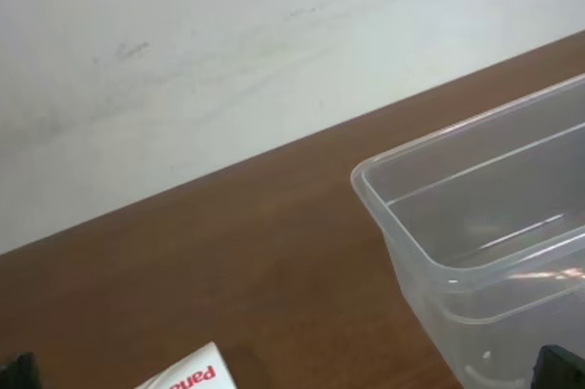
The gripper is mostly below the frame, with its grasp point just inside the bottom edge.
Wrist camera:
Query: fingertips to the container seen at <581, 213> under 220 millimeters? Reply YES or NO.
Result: NO
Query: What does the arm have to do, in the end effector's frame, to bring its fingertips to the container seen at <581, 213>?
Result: right by 206 millimeters; down by 94 millimeters; forward by 246 millimeters
